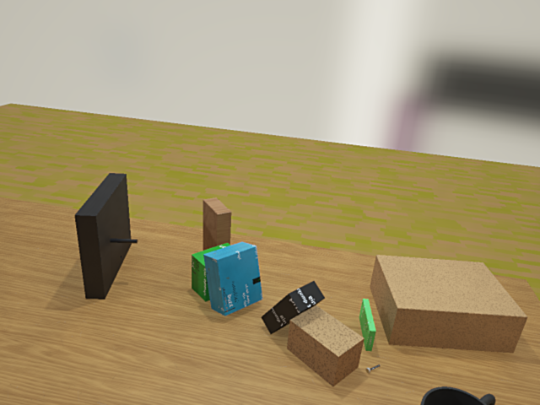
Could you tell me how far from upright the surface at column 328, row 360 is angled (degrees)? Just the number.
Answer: 0
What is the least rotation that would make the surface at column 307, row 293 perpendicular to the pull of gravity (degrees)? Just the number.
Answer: 34
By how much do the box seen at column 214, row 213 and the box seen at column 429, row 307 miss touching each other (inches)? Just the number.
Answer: 10.4
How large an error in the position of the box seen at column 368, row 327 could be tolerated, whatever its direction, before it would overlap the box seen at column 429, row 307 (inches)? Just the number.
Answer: 1.0
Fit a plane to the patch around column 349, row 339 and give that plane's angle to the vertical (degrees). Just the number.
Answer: 90
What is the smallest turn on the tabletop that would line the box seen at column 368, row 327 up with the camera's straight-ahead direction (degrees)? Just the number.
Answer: 2
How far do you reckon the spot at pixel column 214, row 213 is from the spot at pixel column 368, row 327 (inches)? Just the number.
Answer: 12.8
